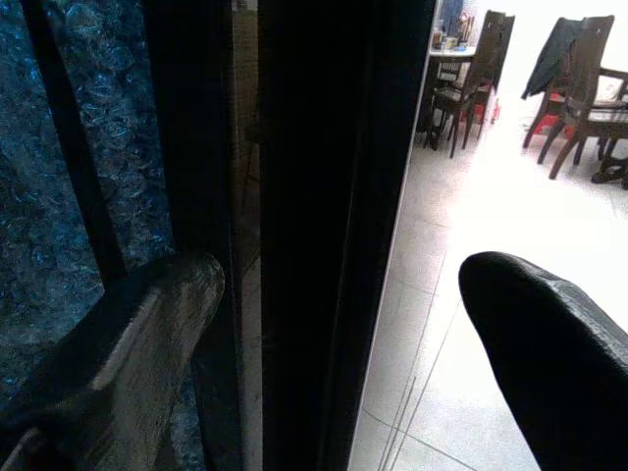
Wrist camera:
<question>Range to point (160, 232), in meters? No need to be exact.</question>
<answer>Estimated at 0.11 meters.</answer>
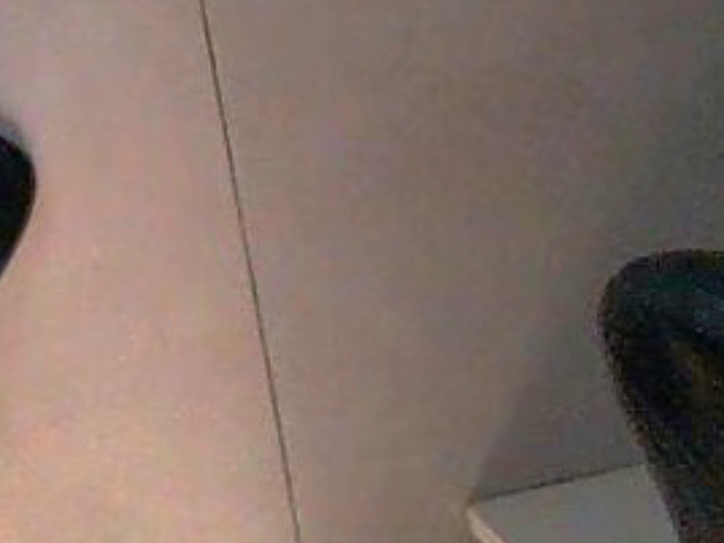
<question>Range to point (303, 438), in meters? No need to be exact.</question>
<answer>Estimated at 0.64 meters.</answer>
